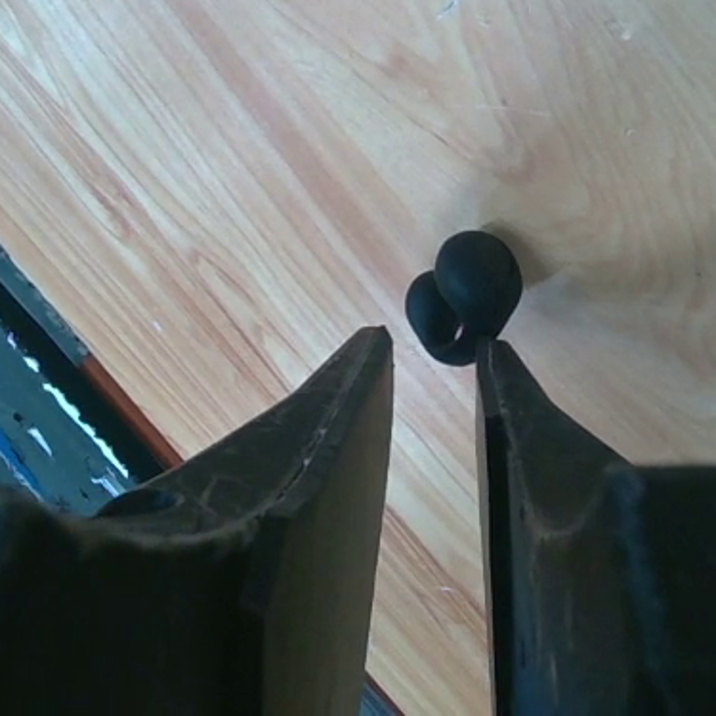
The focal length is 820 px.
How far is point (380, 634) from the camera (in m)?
0.25
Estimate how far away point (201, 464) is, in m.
0.09
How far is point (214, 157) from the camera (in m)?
0.18
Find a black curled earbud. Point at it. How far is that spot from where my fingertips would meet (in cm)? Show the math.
Where the fingertips would meet: at (430, 352), depth ≈ 14.9 cm
Black curled earbud: at (463, 296), depth ≈ 15.2 cm
Forward = object depth − fingertip depth = 15.2 − 14.9 = 0.3 cm
Right of the fingertips ≈ 0.6 cm
Down from the fingertips ≈ -1.0 cm
Straight-line distance = √(forward² + right² + down²) = √(0.3² + 0.6² + (-1.0)²) = 1.2 cm
